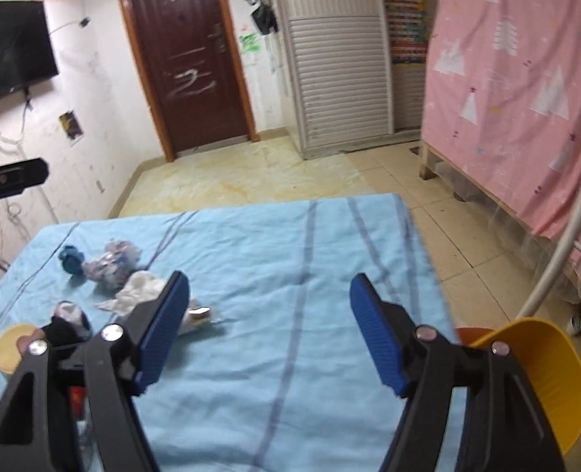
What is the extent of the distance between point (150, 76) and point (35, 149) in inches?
54.00

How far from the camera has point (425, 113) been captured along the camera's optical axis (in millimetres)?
1372

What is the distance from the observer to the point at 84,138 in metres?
1.44

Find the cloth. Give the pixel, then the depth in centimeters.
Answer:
(288, 265), 24.6 centimeters

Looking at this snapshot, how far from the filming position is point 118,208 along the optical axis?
1.85 metres

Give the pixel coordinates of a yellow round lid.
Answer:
[13,348]

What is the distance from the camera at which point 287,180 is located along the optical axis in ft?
6.07

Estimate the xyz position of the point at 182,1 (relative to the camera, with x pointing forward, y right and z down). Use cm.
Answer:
(156.2, -85.9, -192.8)

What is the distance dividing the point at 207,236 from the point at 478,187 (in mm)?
1487

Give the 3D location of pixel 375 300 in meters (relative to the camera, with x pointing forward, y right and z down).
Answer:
(0.098, 0.031, 0.024)

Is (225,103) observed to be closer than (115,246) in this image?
No

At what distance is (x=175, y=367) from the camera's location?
0.590 ft

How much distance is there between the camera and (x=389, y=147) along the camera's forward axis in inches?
79.57

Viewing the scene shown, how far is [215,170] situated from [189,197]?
395mm

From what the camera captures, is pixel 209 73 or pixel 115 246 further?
pixel 209 73

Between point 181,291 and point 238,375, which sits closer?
point 181,291

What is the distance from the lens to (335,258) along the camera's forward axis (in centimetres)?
24.4

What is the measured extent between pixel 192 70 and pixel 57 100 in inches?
48.29

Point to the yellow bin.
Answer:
(545, 373)

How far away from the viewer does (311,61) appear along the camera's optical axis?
1.58m
